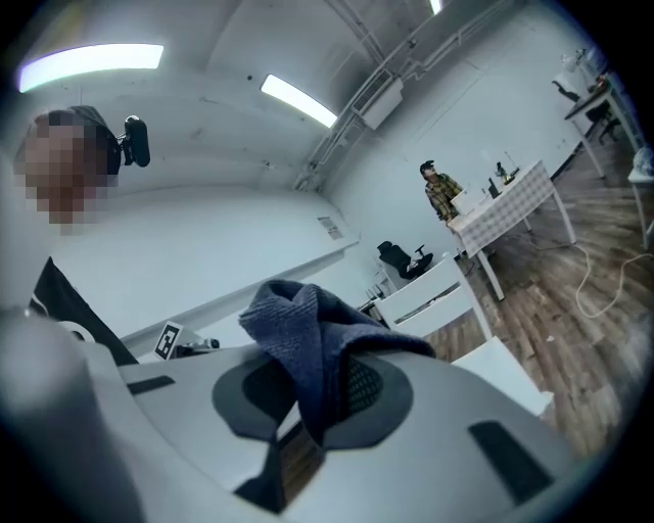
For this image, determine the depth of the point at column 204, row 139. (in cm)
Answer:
Roughly 133.2 centimeters from the viewpoint.
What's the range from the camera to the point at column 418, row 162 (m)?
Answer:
2.195 meters.
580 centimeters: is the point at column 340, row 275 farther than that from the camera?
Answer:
Nope
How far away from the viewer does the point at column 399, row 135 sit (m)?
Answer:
Close to 2.217 meters.
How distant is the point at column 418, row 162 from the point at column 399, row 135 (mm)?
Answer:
I'd say 656 millimeters.
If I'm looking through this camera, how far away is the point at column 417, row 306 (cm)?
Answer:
The depth is 54.6 centimeters.
